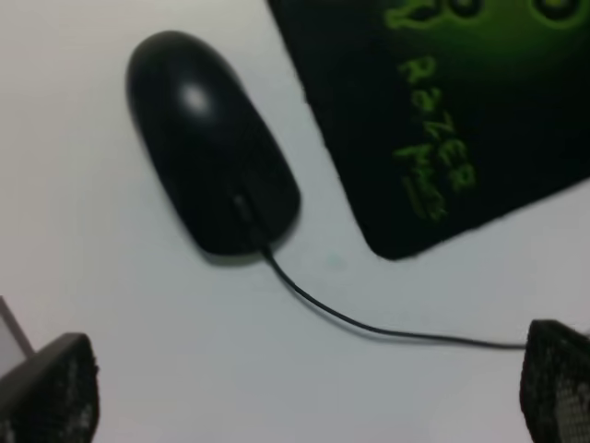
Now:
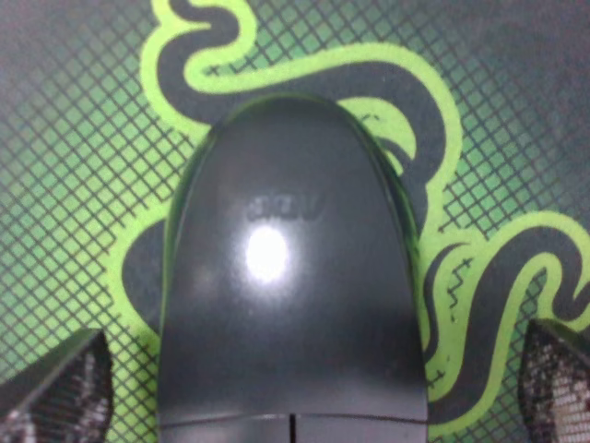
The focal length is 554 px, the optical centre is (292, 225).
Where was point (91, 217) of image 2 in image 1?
out of view
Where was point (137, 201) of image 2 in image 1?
out of view
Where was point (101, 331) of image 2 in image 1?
on the gripper
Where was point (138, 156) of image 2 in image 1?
out of view
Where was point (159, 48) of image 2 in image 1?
out of view
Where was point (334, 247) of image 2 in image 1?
out of view
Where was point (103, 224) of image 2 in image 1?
out of view
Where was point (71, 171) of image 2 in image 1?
out of view
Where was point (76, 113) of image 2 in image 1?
out of view
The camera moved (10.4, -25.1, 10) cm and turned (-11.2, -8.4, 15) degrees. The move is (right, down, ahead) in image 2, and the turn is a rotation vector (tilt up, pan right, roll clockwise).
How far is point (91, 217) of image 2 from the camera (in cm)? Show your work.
Match in image 1: out of view, so can't triangulate
Estimated depth ~ 13.1 cm
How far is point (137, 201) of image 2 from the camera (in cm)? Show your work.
Match in image 1: out of view, so can't triangulate
Estimated depth ~ 13.0 cm
